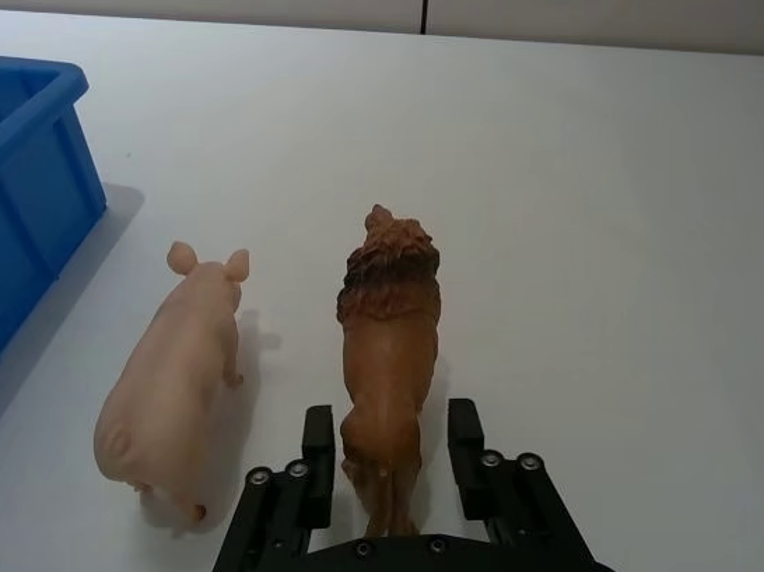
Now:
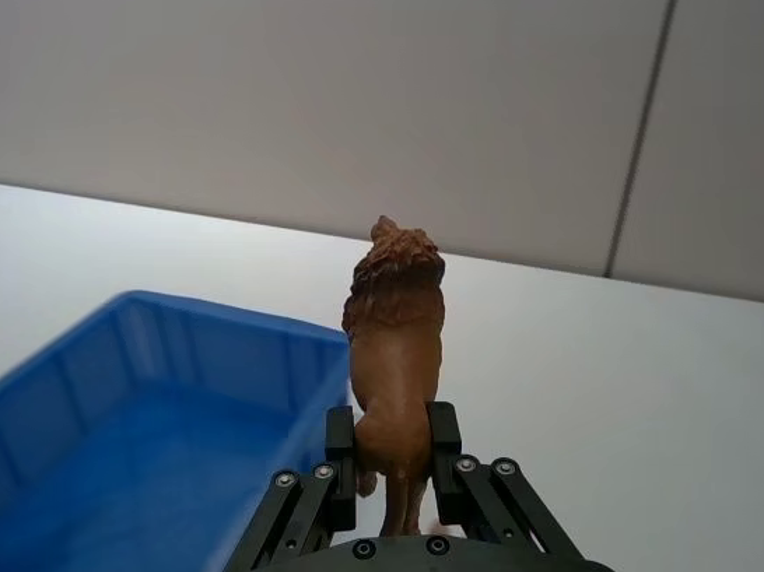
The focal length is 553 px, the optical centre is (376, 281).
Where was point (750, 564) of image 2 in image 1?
[544, 261]
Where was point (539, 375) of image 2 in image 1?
[340, 127]
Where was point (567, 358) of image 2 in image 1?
[372, 109]
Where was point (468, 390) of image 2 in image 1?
[256, 149]
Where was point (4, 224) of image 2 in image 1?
out of view
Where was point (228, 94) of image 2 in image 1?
out of view
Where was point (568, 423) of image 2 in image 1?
[369, 166]
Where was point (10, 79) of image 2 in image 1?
out of view
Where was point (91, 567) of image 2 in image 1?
out of view
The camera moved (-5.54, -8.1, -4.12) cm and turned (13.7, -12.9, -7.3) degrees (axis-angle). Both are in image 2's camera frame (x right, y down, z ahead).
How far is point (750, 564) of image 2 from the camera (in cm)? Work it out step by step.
Same point in image 1: (544, 261)
Lens distortion: small
With the camera's turn undone = (544, 261) rotated by (-13.7, 12.9, 7.3) degrees = (692, 433)
Shift in y = 433 - 564 = -131 px
Pixels from centre = 433 - 281 = 152 px
Depth = (focal length · move down - pixels from centre · move ahead) / shift = (553 · (-8.1) - 152 · (-4.12)) / (-131) = (-4479.3 - (-626.24)) / (-131) = -3853.06 / (-131) = 29.4 cm
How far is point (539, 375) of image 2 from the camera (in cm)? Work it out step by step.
Same point in image 1: (340, 127)
Lens distortion: small
With the camera's turn undone = (340, 127) rotated by (-13.7, 12.9, 7.3) degrees = (476, 267)
Shift in y = 267 - 375 = -108 px
Pixels from centre = 267 - 281 = -14 px
Depth = (focal length · move down - pixels from centre · move ahead) / shift = (553 · (-8.1) - (-14) · (-4.12)) / (-108) = (-4479.3 - 57.68) / (-108) = -4536.98 / (-108) = 42.0 cm
